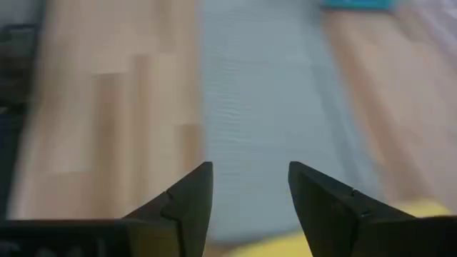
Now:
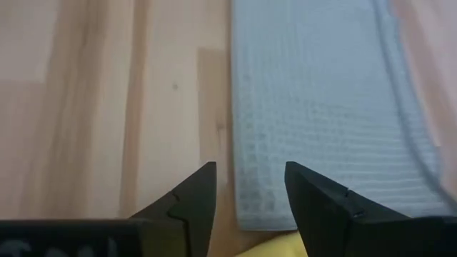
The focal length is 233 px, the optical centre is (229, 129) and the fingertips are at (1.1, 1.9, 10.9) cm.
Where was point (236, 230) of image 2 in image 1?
[213, 241]
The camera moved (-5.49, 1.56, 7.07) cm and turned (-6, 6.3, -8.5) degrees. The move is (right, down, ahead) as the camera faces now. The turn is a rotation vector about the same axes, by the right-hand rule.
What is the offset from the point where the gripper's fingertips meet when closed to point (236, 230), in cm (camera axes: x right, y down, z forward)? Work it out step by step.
In image 1: (213, 241)
Lens distortion: small
With the camera's turn undone = (213, 241) rotated by (6, -6.3, 8.5) degrees = (174, 209)
Disparity in x = 174 - 236 = -62 px
Pixels from centre = 174 - 229 = -55 px
Depth = (focal length * move right - pixels from centre * move ahead) / disparity = (233 * (-5.49) - (-55) * 7.07) / (-62) = (-1279.17 - (-388.85)) / (-62) = -890.32 / (-62) = 14.4 cm
Right of the camera = (x - centre x) * depth / focal length = (236 - 229) * 14.4 / 233 = 0.4 cm
Down from the camera = (y - centre y) * depth / focal length = (230 - 129) * 14.4 / 233 = 6.2 cm
Offset = (right, down, depth) - fingertips = (0.4, 6.2, 14.4) - (1.1, 1.9, 10.9) = (-0.7, 4.3, 3.5) cm
Between the fingers? no
